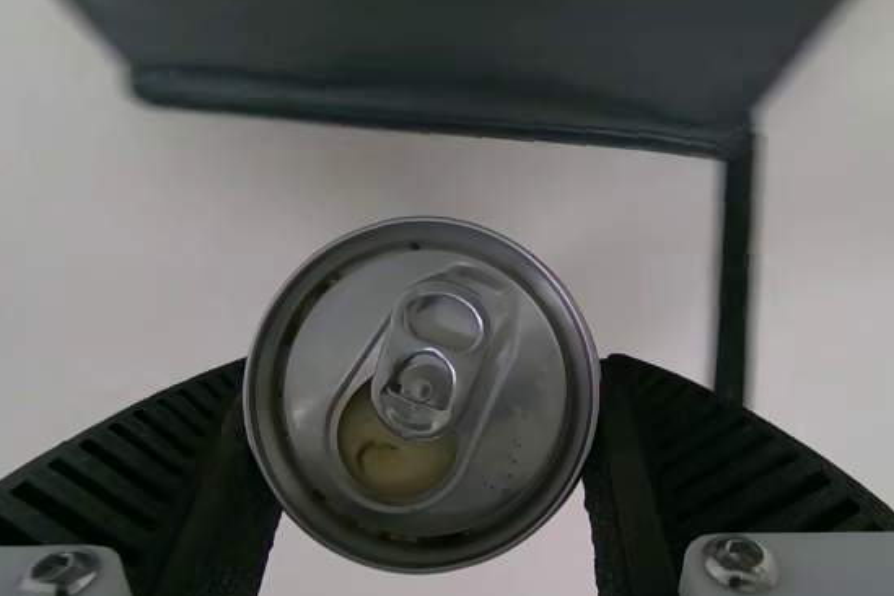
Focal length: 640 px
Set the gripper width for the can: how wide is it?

0.053 m

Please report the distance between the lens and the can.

0.094 m

